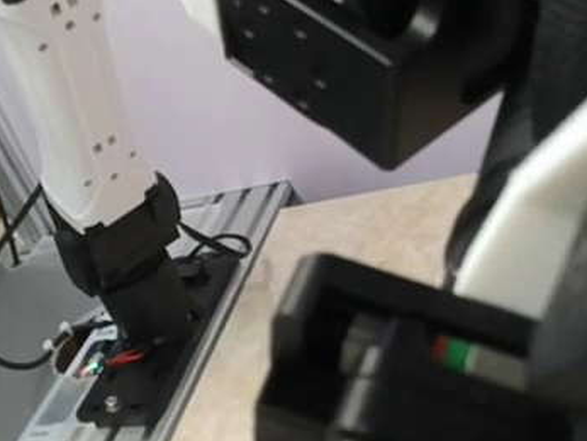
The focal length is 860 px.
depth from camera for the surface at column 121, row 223 56.7 cm
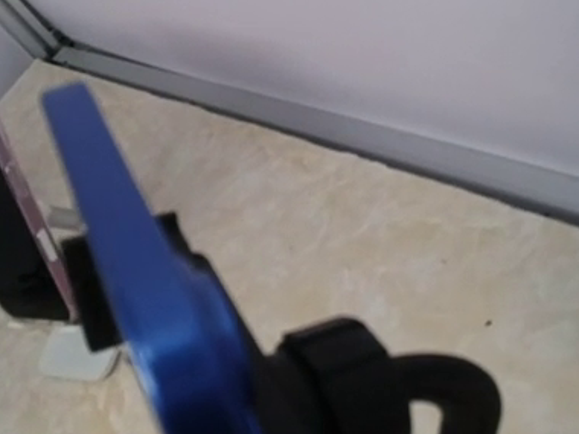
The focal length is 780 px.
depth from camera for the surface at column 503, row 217 38.4 cm
